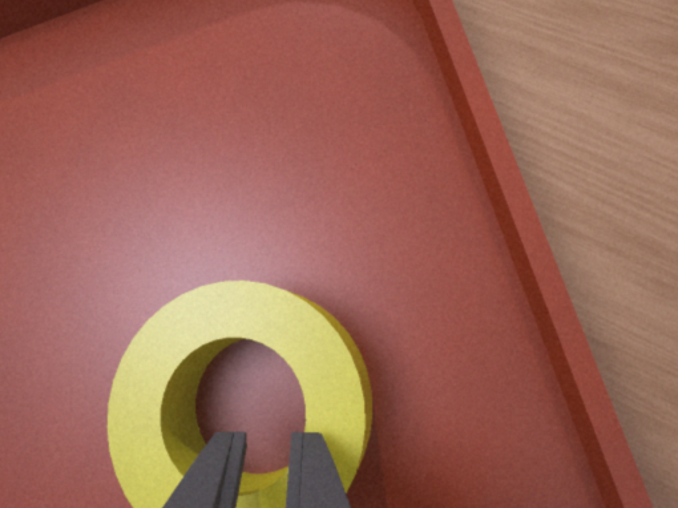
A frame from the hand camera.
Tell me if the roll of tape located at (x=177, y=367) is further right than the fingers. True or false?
False
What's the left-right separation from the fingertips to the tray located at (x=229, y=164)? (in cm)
That's 1.4 centimeters left.
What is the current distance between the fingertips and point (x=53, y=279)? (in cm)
7.9 centimeters in a straight line.
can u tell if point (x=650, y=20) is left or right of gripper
Right, as far as I can tell.
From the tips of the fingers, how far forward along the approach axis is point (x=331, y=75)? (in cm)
Around 6.4 centimeters to go.
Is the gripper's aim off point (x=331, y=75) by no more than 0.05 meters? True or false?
False
